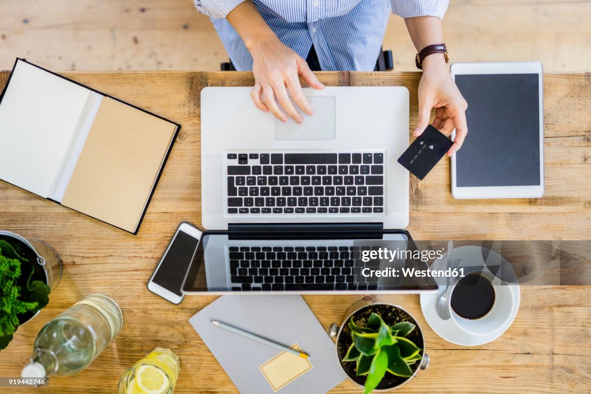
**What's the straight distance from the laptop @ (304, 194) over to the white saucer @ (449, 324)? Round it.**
13 inches

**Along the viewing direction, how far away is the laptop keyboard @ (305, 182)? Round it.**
30 inches

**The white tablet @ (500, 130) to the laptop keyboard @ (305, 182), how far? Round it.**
14 inches

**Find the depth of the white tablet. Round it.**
30 inches

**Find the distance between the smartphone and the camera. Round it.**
31 inches

